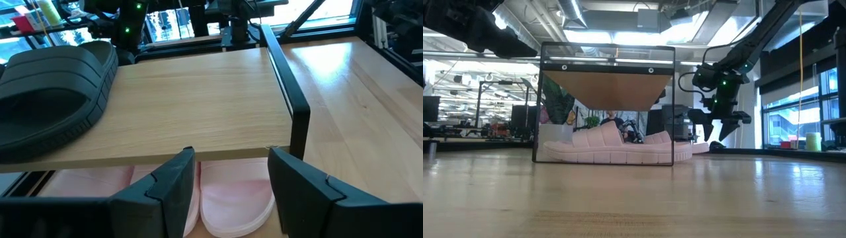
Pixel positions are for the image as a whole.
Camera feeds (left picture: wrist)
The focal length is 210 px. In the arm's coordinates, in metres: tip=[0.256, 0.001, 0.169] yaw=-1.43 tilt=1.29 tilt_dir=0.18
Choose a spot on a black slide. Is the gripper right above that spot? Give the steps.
Black slide: at (49, 99)
Spot straight below the gripper: (238, 204)
Gap right in the image ≈ -0.192 m
Gap up in the image ≈ 0.123 m
Image right, in the arm's axes = (cos(yaw), sin(yaw)) = (cos(-1.43), sin(-1.43)) = (0.140, -0.990)
Image up, in the arm's axes = (-sin(yaw), cos(yaw)) = (0.990, 0.140)
Move = gap right × image right + gap up × image up = -0.192 × (0.140, -0.990) + 0.123 × (0.990, 0.140) = (0.095, 0.207) m
New position = tip + move = (0.256, 0.001) + (0.095, 0.207) = (0.351, 0.208) m
Distance to move = √(0.095² + 0.207²) = 0.228 m
Lined up (within 0.02 m)? 0.228 ≥ 0.02, so no
